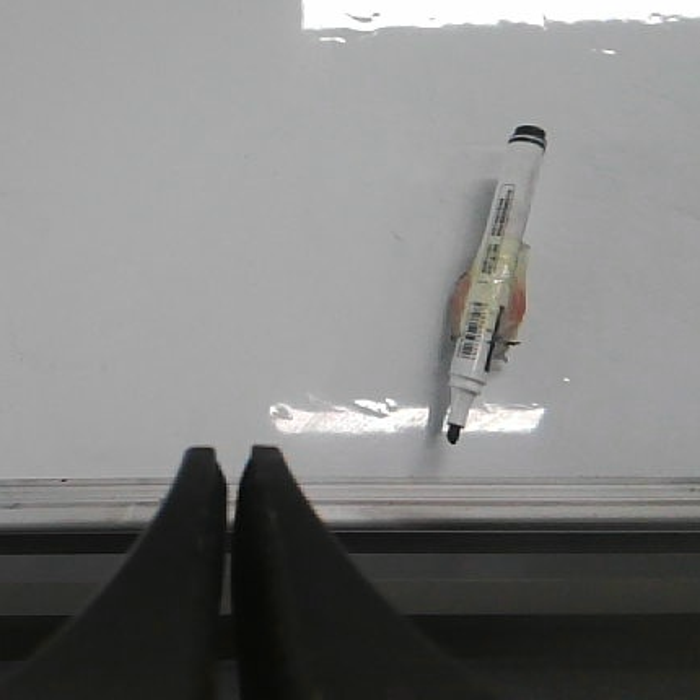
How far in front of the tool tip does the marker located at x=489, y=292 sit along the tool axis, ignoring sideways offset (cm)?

20.4cm

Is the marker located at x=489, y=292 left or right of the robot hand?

right

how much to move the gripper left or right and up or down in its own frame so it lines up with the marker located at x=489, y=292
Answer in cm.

right by 10.7cm, down by 4.8cm

